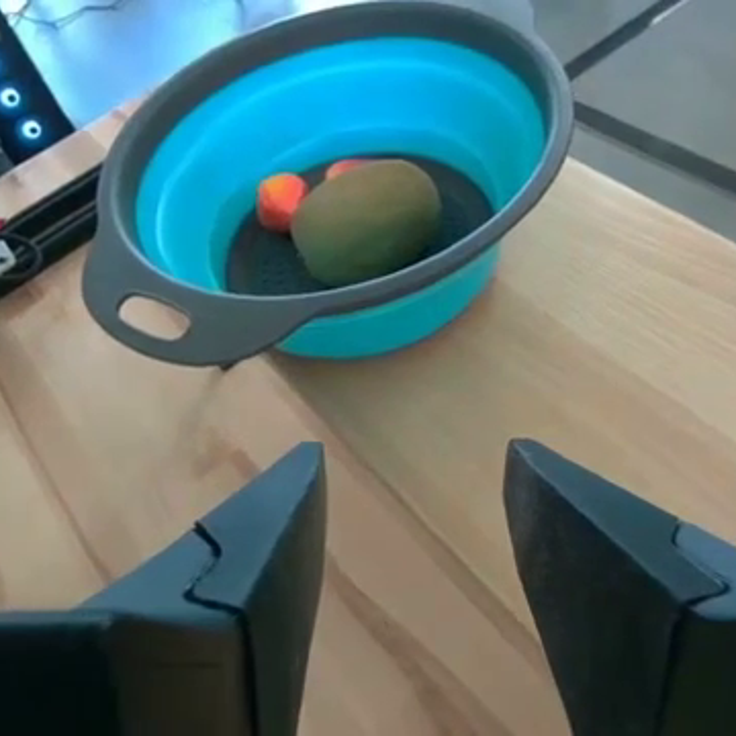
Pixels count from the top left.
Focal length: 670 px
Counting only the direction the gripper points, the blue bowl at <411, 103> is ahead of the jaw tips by 278 millimeters.
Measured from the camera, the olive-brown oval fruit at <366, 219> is 289 millimeters away.
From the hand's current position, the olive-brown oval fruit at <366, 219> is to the left.
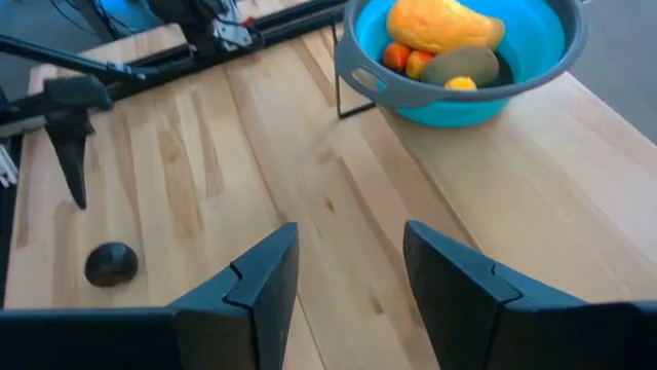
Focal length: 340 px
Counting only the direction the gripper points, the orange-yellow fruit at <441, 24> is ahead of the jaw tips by 260 millimeters.
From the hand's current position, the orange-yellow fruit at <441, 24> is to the right.
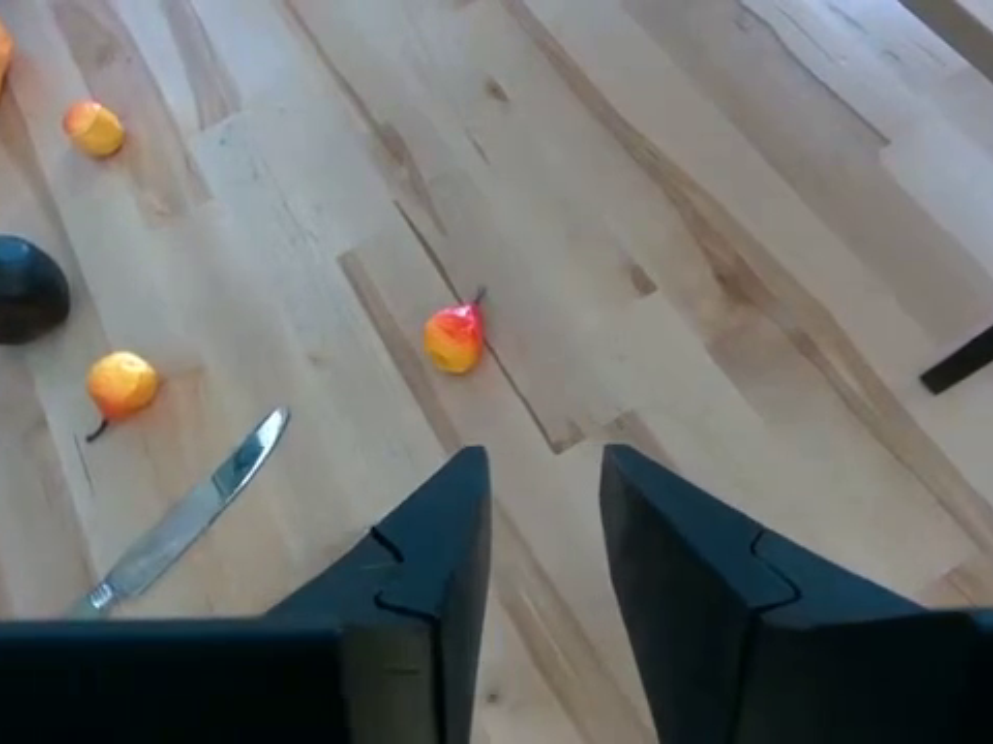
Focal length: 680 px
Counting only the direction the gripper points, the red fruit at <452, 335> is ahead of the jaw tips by 208 millimeters.
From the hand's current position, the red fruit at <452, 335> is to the left.
